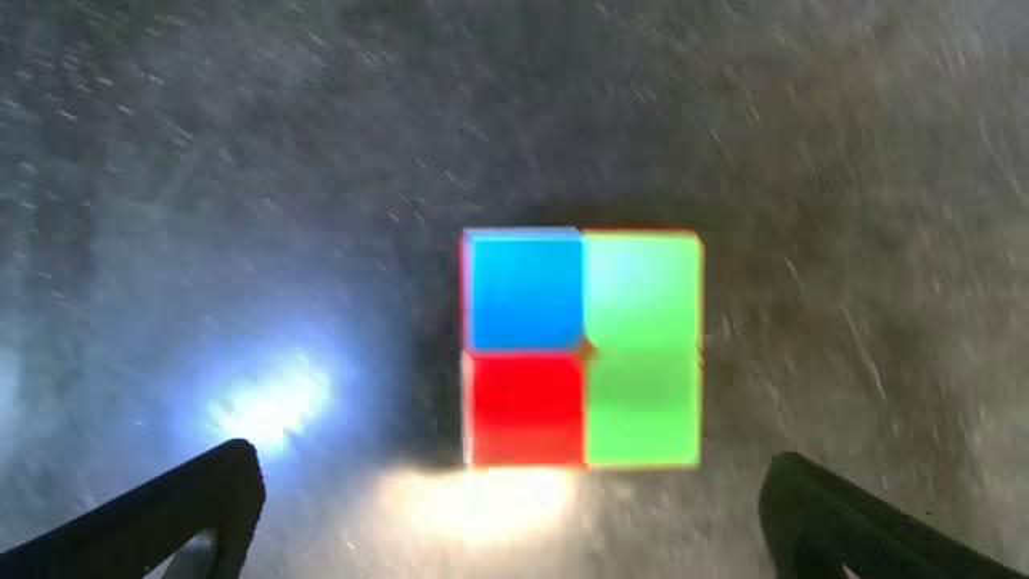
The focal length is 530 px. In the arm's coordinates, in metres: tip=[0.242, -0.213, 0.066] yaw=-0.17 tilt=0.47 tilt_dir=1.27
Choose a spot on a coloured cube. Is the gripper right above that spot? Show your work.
Coloured cube: at (582, 348)
Where the gripper would land: (511, 443)
Error right in the picture ≈ 0.014 m
Error up in the picture ≈ 0.020 m
Picture right, in the arm's axes = (cos(yaw), sin(yaw)) = (cos(-0.17), sin(-0.17)) = (0.986, -0.169)
Picture up, in the arm's axes = (-sin(yaw), cos(yaw)) = (0.169, 0.986)
Move = error right × picture right + error up × picture up = 0.014 × (0.986, -0.169) + 0.020 × (0.169, 0.986) = (0.017, 0.017) m
Target = tip + move = (0.242, -0.213) + (0.017, 0.017) = (0.259, -0.196) m
Length of the move = √(0.017² + 0.017²) = 0.024 m
Lined up (within 0.02 m)? 0.024 ≥ 0.02, so no
